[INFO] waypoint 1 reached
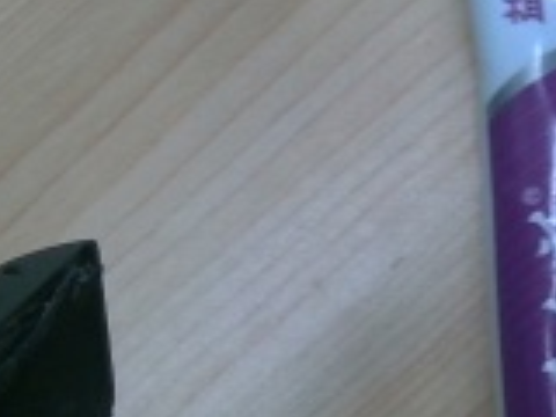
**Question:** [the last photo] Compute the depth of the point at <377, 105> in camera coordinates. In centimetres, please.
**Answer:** 17.4

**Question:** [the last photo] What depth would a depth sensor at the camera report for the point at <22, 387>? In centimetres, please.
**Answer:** 7.5

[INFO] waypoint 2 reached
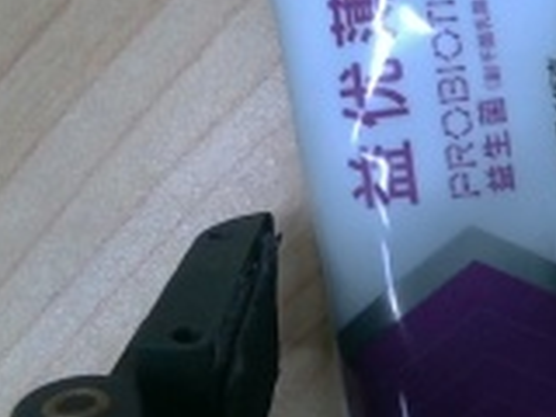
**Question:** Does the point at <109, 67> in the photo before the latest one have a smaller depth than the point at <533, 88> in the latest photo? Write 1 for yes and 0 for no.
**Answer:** 0

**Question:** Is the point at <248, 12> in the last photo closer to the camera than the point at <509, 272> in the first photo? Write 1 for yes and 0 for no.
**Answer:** 1

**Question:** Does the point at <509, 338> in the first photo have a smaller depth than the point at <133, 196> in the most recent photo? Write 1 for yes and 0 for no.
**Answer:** 0

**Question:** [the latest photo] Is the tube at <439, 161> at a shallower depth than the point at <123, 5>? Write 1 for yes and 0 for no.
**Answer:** 1

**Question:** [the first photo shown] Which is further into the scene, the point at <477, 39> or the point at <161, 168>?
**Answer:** point at <161, 168>

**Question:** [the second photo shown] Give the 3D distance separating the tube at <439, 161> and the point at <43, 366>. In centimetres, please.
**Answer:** 7.1

